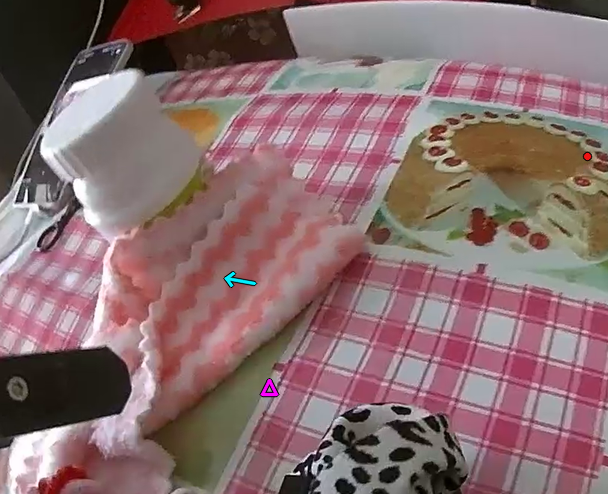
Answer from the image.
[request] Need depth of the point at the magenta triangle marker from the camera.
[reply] roughly 17.2 centimeters
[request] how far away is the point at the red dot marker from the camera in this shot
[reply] roughly 20.1 centimeters
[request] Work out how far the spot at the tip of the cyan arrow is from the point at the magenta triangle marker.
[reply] roughly 5.1 centimeters
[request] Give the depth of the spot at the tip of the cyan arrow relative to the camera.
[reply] roughly 19.4 centimeters
